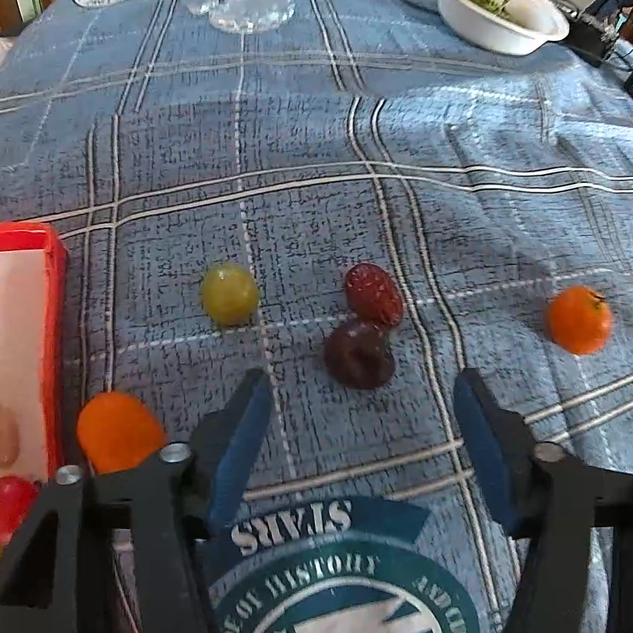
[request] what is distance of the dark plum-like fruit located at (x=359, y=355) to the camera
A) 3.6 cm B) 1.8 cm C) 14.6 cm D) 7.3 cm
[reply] C
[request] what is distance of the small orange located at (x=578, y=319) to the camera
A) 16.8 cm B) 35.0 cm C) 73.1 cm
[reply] A
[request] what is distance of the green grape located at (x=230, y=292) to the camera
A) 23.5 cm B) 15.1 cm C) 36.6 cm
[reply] B
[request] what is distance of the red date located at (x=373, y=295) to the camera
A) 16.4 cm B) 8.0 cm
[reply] A
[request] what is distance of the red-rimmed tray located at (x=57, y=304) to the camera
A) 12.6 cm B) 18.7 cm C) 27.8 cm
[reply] A
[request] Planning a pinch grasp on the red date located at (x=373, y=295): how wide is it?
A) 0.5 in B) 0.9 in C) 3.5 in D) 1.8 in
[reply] B
